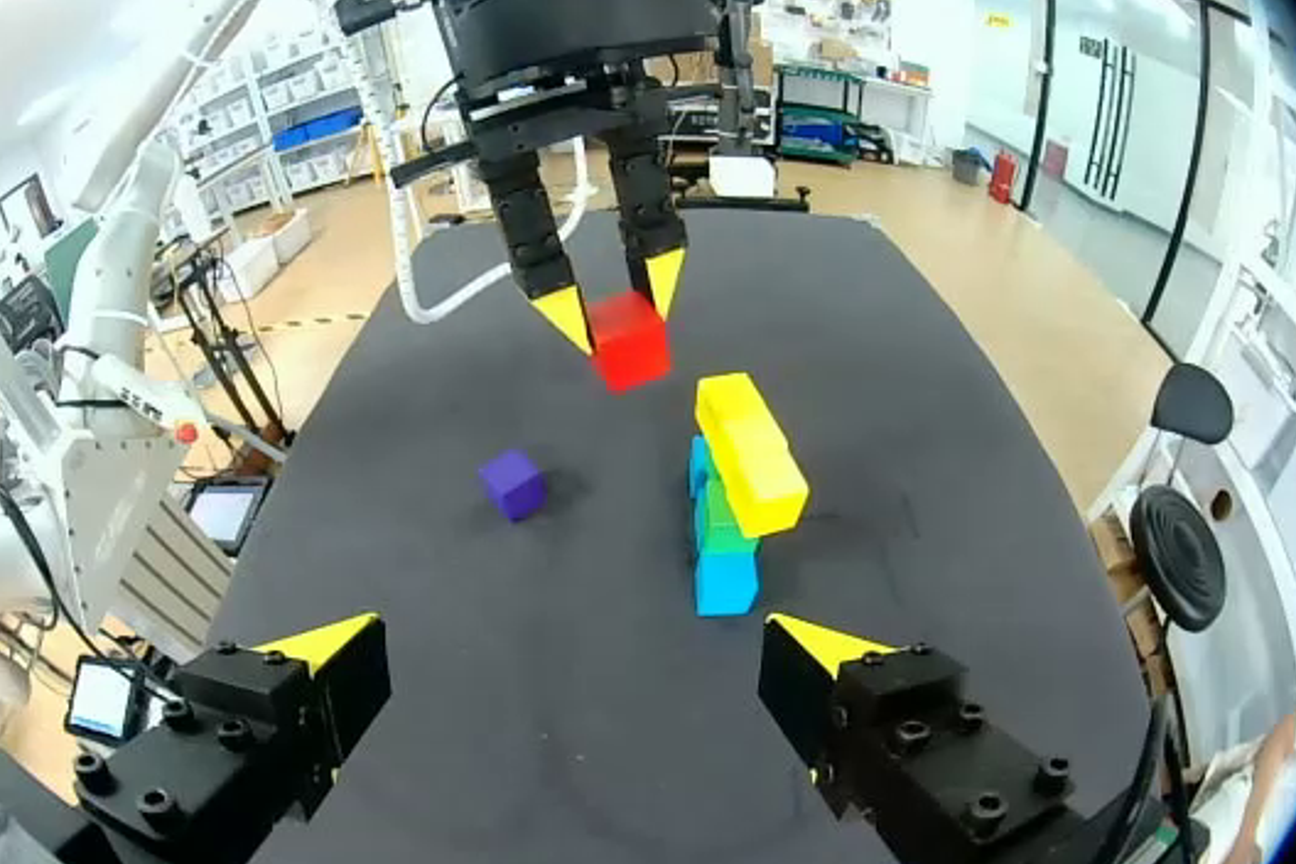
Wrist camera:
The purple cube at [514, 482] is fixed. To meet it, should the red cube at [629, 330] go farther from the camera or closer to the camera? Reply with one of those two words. Farther.
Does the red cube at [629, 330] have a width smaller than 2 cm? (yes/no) No.
